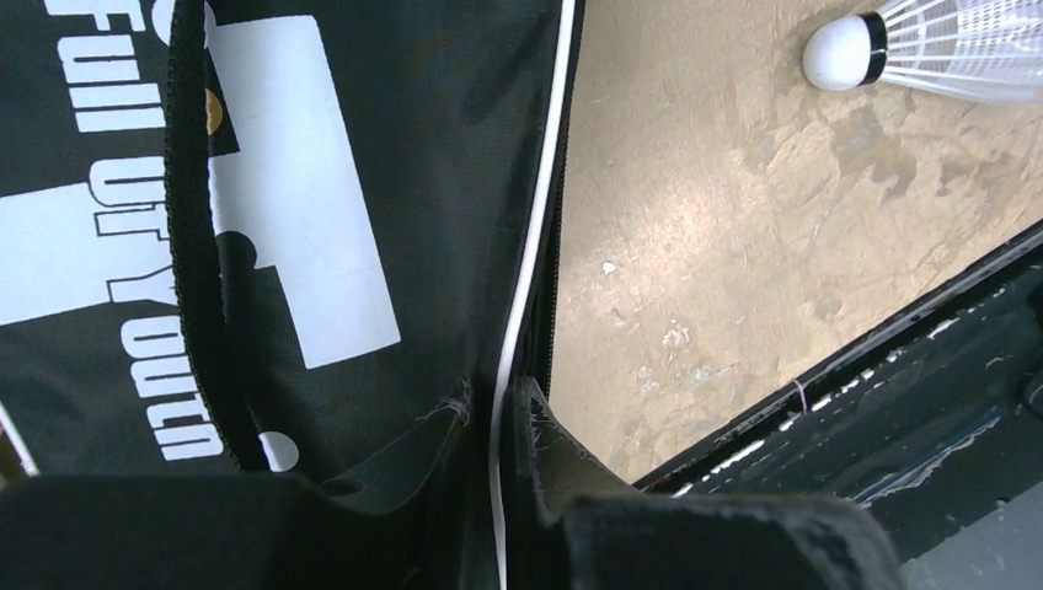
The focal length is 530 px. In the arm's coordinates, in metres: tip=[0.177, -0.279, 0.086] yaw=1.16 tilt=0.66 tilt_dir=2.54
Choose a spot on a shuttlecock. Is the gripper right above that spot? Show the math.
Shuttlecock: at (957, 48)
Spot straight below the gripper: (501, 389)
Offset right in the image ≈ 0.167 m
Offset up in the image ≈ 0.108 m
Image right, in the arm's axes = (cos(yaw), sin(yaw)) = (cos(1.16), sin(1.16)) = (0.399, 0.917)
Image up, in the arm's axes = (-sin(yaw), cos(yaw)) = (-0.917, 0.399)
Move = offset right × image right + offset up × image up = 0.167 × (0.399, 0.917) + 0.108 × (-0.917, 0.399) = (-0.032, 0.196) m
New position = tip + move = (0.177, -0.279) + (-0.032, 0.196) = (0.145, -0.083) m
Length of the move = √((-0.032)² + 0.196²) = 0.199 m
Lined up (within 0.02 m)? 0.199 ≥ 0.02, so no
